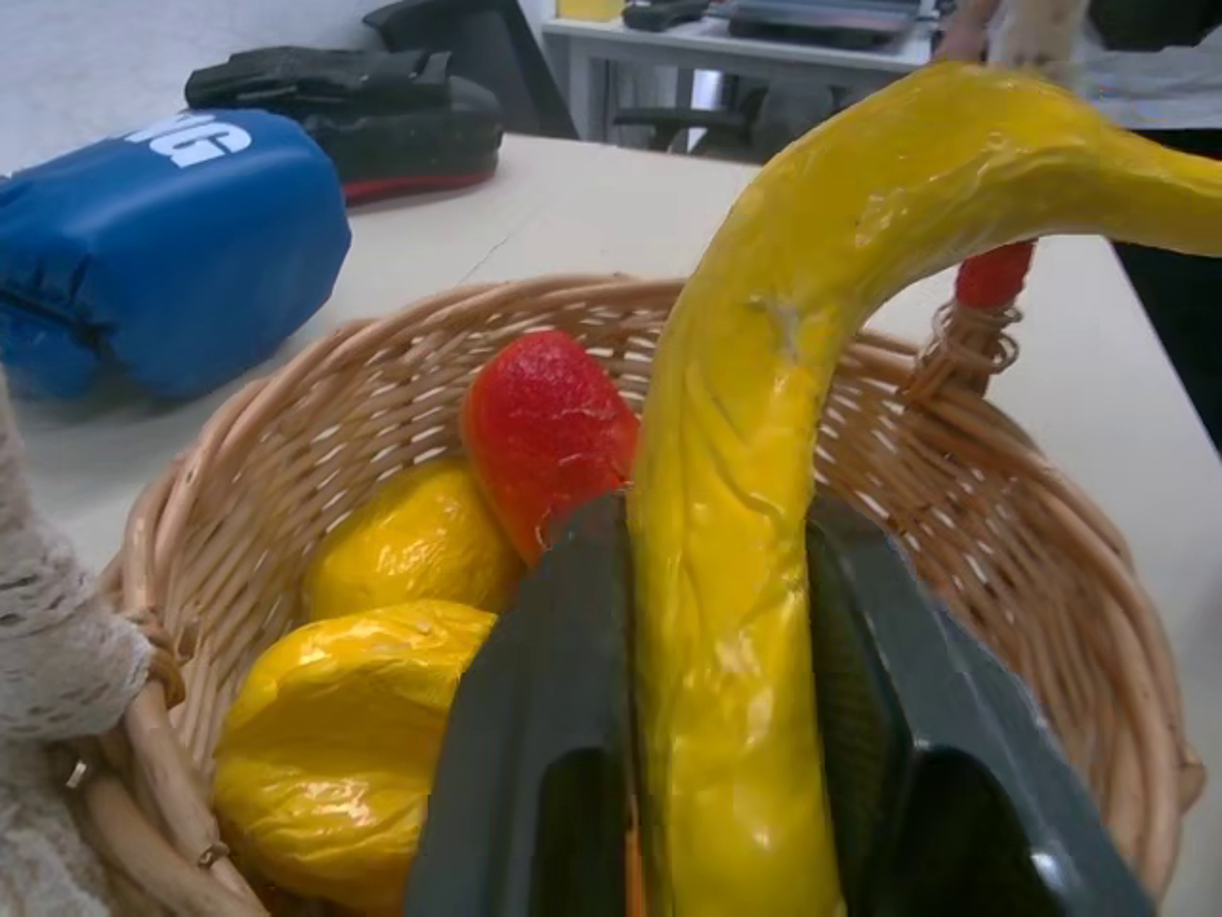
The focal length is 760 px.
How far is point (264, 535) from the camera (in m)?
0.19
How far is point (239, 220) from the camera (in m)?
0.32
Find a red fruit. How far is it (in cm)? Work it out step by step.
Pixel: (550, 425)
Opposite edges: (482, 484), (609, 378)
Size in pixels = √((609 - 482)² + (484 - 378)²) = 165 px
Actual size ≈ 4.6 cm
Distance from the camera = focal length × actual size / size in pixels = 760 × 4.6 / 165 = 21.2 cm
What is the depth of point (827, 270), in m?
0.09
